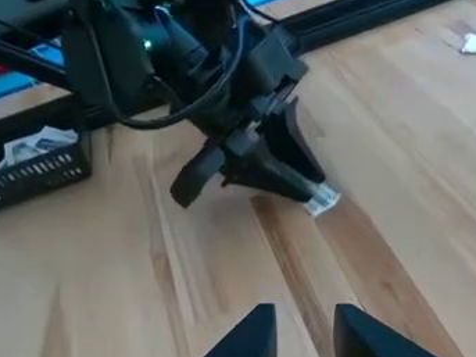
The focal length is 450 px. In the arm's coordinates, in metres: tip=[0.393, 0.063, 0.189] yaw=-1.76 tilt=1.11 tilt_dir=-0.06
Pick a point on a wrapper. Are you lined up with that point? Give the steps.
Wrapper: at (321, 202)
Going straight down, the gripper lands: below the picture
Offset right in the picture ~ -0.012 m
Offset up in the picture ~ 0.246 m
Picture right, in the arm's axes = (cos(yaw), sin(yaw)) = (cos(-1.76), sin(-1.76)) = (-0.188, -0.982)
Picture up, in the arm's axes = (-sin(yaw), cos(yaw)) = (0.982, -0.188)
Move = offset right * picture right + offset up * picture up = -0.012 * (-0.188, -0.982) + 0.246 * (0.982, -0.188) = (0.244, -0.034) m
Target = tip + move = (0.393, 0.063) + (0.244, -0.034) = (0.637, 0.029) m
Length of the move = sqrt(0.244**2 + (-0.034)**2) = 0.246 m
Lined up (within 0.02 m)? 0.246 >= 0.02, so no
